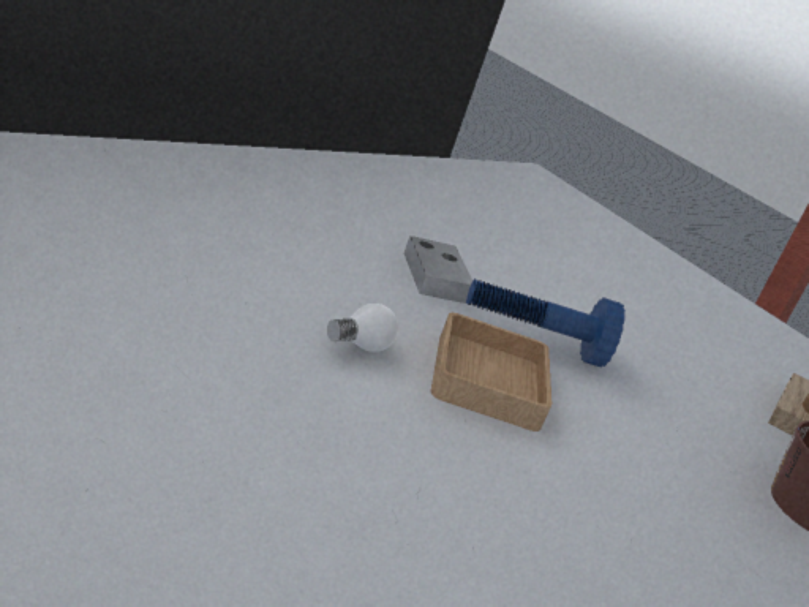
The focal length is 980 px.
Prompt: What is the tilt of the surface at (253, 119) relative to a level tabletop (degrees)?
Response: 90

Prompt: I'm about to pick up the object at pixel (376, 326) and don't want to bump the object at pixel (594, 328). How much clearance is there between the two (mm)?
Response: 79

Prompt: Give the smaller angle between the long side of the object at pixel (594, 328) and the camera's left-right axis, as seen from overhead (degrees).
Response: 3

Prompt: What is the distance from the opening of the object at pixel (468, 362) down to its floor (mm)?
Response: 15

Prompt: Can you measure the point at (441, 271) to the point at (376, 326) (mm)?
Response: 138

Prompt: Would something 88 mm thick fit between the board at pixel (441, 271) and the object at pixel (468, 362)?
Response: nope

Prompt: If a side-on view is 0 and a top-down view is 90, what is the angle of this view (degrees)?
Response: 25

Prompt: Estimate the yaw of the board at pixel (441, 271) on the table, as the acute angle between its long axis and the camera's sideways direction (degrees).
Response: 80

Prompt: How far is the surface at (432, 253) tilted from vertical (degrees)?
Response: 85

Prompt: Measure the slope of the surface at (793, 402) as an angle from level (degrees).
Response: 1

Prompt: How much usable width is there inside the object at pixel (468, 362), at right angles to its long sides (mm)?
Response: 65

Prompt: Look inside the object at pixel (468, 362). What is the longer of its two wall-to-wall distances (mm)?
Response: 82

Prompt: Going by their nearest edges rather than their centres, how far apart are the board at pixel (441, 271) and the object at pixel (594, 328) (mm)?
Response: 21

